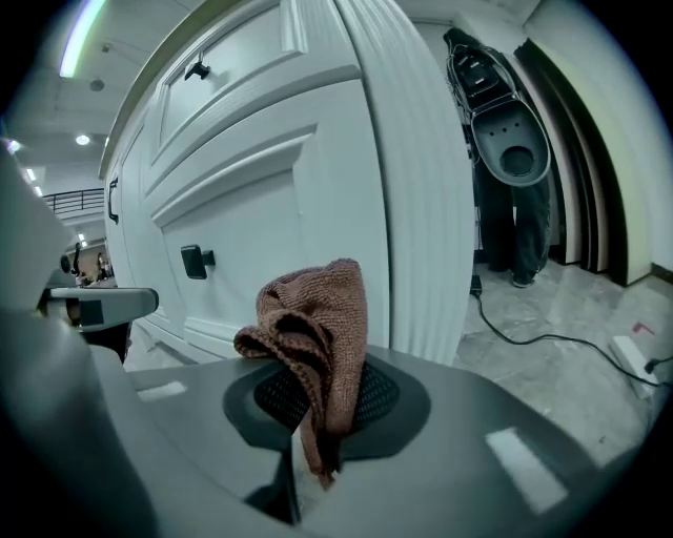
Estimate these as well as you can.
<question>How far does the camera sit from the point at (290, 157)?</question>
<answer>approximately 8.2 cm</answer>
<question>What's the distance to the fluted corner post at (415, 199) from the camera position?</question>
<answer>approximately 7.5 cm</answer>
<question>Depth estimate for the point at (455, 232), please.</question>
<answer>approximately 7.4 cm</answer>
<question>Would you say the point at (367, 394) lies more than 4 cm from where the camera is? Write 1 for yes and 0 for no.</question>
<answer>1</answer>
